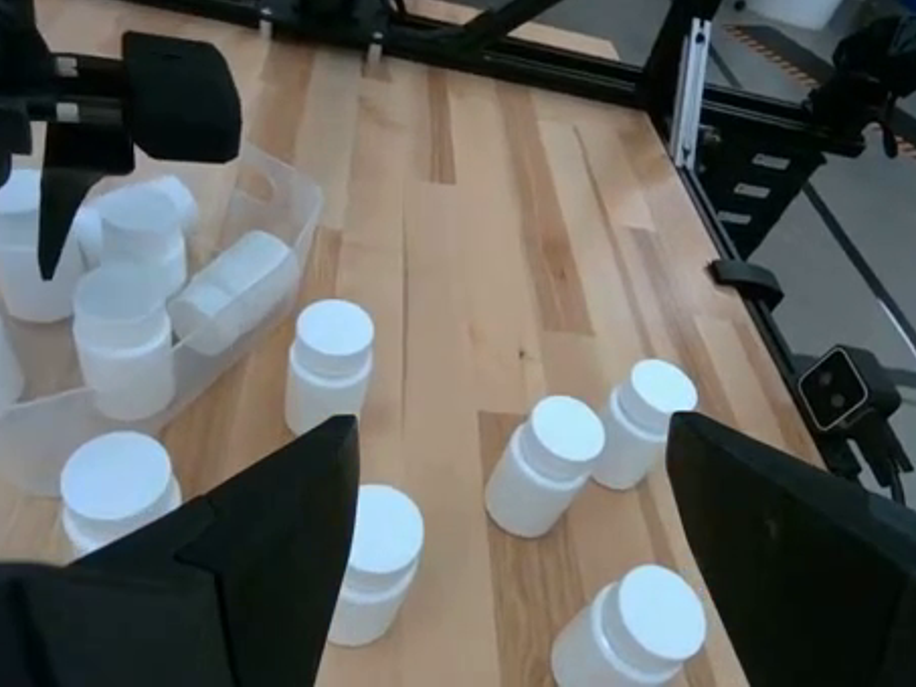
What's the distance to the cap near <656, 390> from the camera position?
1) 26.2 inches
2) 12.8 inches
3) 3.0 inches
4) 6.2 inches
2
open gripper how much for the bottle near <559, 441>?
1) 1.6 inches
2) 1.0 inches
1
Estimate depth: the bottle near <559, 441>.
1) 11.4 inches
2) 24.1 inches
1
